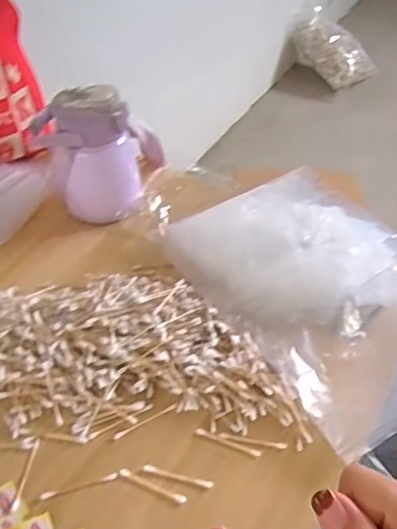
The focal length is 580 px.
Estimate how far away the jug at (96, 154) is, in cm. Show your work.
Edges: (51, 100), (137, 202)
Actual size ≈ 18.2 cm
Apparent size = √((137 − 51)² + (202 − 100)²) = 133 px
Depth = focal length × actual size / apparent size = 580 × 18.2 / 133 = 79.4 cm
